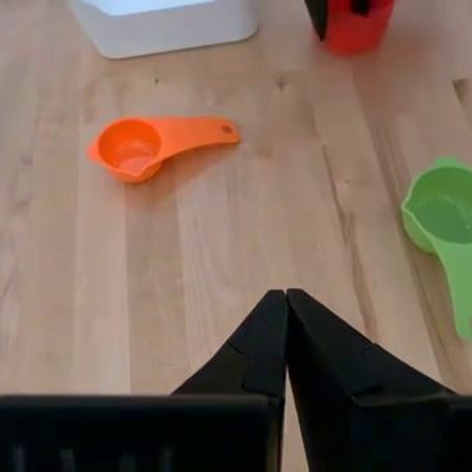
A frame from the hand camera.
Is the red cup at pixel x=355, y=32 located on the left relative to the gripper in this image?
No.

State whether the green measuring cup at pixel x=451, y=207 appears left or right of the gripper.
Right.

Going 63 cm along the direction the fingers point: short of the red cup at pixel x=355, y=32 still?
No.

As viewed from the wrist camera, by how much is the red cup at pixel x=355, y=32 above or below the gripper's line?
Up: 10.6 cm.

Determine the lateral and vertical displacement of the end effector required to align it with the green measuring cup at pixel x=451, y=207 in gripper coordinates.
Right: 15.9 cm; down: 4.1 cm.

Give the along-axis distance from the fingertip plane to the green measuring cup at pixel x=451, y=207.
Approx. 24.9 cm.

